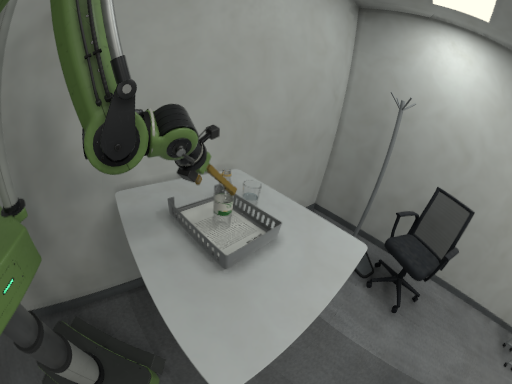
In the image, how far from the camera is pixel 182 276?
46.4cm

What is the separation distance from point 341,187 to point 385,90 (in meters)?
1.238

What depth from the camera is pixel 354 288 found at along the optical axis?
1.367 m

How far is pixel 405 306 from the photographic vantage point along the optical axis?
1.158 meters

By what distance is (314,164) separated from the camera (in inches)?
79.70

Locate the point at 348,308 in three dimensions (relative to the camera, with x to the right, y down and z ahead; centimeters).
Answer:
(69.9, 88.1, 118.4)

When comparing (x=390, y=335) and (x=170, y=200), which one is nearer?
(x=170, y=200)

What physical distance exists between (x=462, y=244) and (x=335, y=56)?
7.602ft

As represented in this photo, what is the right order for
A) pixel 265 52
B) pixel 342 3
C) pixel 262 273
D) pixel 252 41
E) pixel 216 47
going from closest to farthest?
pixel 262 273 → pixel 216 47 → pixel 252 41 → pixel 265 52 → pixel 342 3

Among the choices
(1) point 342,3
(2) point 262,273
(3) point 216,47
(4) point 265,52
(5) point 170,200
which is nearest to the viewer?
(2) point 262,273

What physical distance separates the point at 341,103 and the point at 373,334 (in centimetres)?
222.3

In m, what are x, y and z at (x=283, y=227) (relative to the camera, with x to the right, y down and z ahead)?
(0.107, 0.138, 0.749)

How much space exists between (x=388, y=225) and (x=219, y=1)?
7.978ft

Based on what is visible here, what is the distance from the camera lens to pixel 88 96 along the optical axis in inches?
6.23

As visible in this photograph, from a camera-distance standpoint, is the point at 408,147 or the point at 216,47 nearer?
the point at 216,47

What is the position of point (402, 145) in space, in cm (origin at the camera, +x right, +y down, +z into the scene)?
(148.1, -47.0, 155.6)

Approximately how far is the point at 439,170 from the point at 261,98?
1800 millimetres

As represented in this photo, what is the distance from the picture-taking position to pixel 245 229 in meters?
0.693

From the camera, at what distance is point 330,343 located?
92.6 centimetres

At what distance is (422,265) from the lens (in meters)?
1.000

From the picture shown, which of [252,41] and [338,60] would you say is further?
[338,60]

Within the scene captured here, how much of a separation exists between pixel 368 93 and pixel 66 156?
2476 millimetres

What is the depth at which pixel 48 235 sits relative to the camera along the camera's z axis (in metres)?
0.549
